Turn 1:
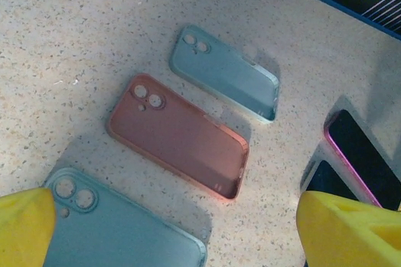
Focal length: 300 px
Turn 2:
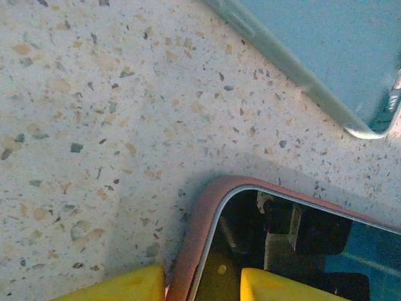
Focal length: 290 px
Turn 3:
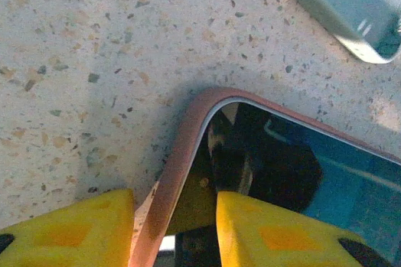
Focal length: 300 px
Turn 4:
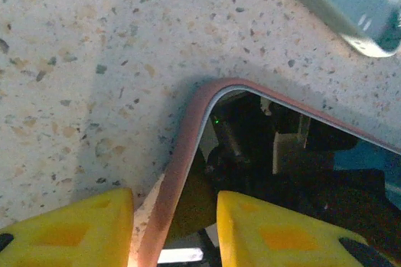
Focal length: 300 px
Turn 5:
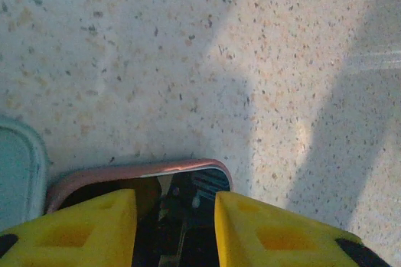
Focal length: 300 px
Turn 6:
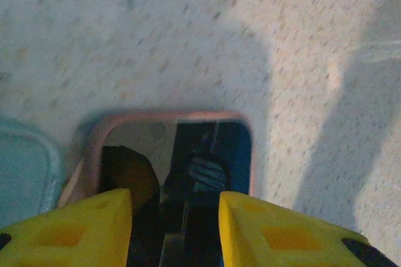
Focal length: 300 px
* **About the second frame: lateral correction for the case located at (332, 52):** right
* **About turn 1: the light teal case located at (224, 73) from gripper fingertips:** 0.287 meters
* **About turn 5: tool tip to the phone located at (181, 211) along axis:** 0.012 meters
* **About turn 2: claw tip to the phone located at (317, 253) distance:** 0.054 meters
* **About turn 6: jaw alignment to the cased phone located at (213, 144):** right 0.015 meters / up 0.003 meters
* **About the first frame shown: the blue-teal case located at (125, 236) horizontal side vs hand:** left
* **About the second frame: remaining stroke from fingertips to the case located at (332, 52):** 0.059 meters
